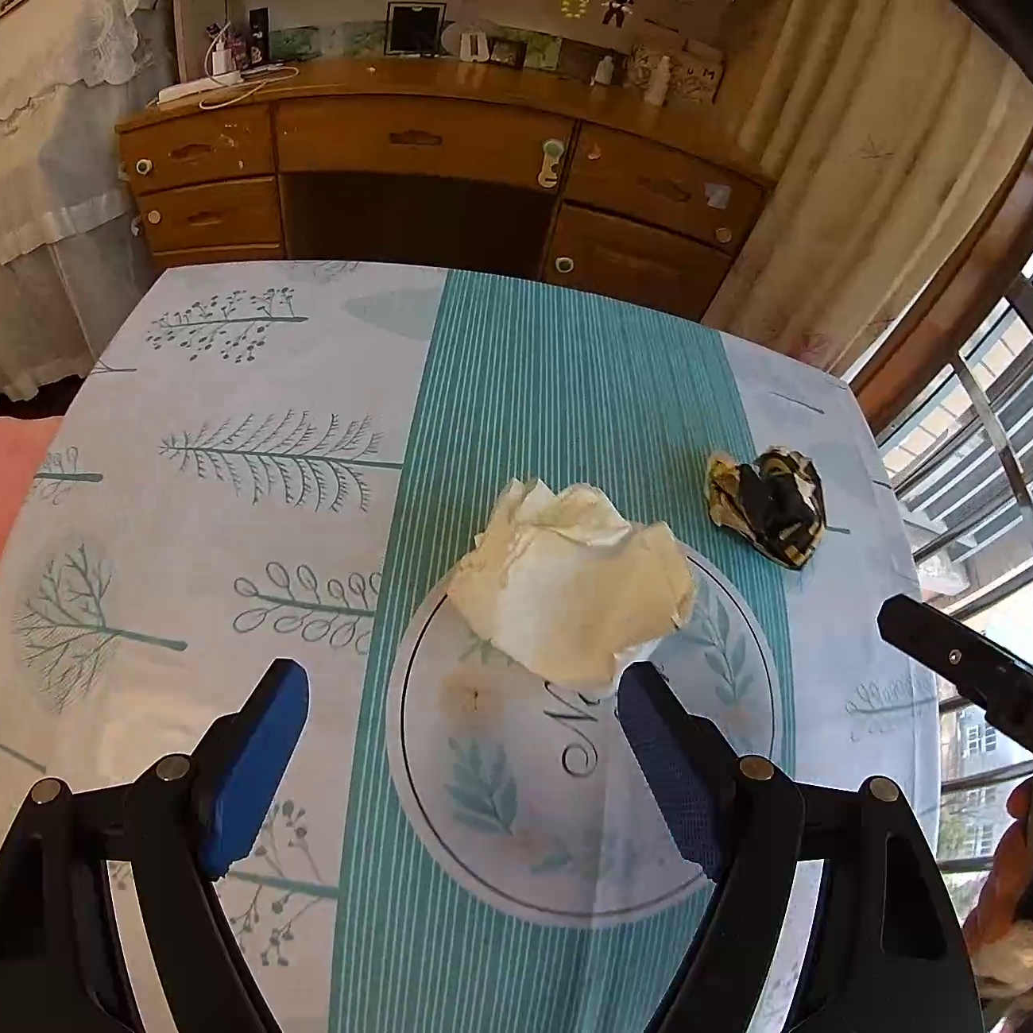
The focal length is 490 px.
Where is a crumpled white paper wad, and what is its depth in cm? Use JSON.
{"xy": [570, 585], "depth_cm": 17.5}
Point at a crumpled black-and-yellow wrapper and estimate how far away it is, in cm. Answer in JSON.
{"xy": [768, 508], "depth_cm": 21.6}
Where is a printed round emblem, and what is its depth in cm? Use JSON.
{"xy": [519, 788], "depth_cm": 19.0}
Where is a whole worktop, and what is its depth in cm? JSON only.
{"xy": [249, 557], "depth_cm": 22.2}
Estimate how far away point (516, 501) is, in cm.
18.6
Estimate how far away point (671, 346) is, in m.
0.325
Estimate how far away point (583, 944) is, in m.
0.158
